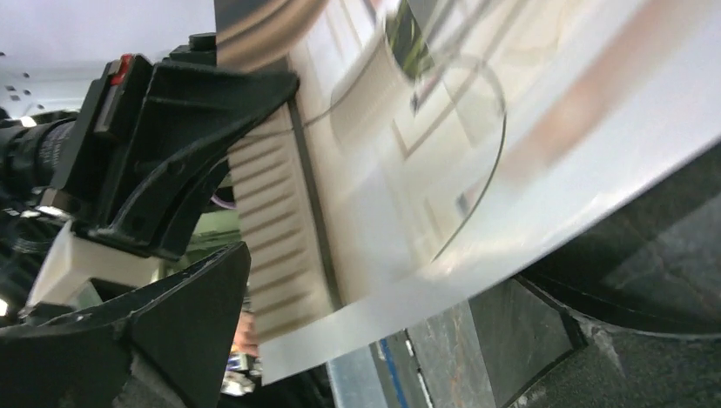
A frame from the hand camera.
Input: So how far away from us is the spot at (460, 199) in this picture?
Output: Approximately 12.7 cm.
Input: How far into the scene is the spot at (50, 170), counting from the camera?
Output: Approximately 20.1 cm.
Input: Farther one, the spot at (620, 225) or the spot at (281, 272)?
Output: The spot at (281, 272).
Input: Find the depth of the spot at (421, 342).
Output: Approximately 24.4 cm.
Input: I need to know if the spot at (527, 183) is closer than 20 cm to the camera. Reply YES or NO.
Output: YES.
